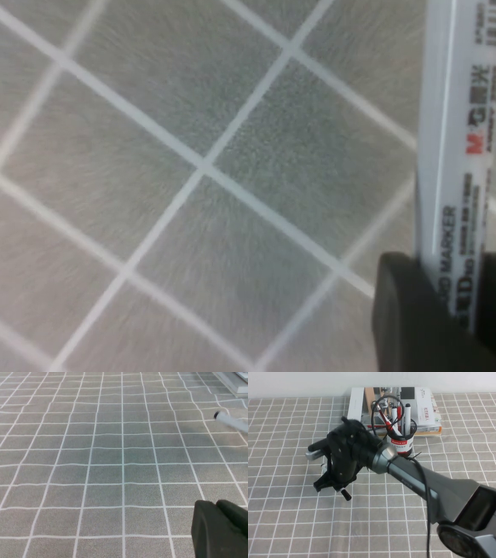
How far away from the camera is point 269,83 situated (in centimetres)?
15.8

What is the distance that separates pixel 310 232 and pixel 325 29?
6.2 centimetres

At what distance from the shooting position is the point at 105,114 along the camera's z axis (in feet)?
0.538

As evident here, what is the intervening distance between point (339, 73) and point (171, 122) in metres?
0.054

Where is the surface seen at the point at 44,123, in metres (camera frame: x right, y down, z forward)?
(-0.065, -0.020, 0.166)

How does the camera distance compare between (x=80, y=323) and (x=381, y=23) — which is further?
(x=80, y=323)

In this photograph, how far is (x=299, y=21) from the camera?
0.154m

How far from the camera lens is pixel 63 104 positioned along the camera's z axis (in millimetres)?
165

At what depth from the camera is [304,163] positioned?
0.161 meters

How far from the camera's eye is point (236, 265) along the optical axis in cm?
16.7

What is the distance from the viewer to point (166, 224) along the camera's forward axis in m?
0.167

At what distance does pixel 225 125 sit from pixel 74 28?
0.181ft

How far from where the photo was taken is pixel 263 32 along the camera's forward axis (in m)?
0.156

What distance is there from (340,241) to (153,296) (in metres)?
0.064

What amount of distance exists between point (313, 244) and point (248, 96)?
51 mm

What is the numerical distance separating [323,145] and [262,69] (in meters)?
0.030

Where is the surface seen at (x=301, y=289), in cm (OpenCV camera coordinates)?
(1.7, 3.3, 16.6)

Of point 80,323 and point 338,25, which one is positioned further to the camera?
point 80,323

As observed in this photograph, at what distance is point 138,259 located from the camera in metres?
0.170

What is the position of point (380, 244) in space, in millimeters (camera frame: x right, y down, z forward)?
(41, 18, 160)
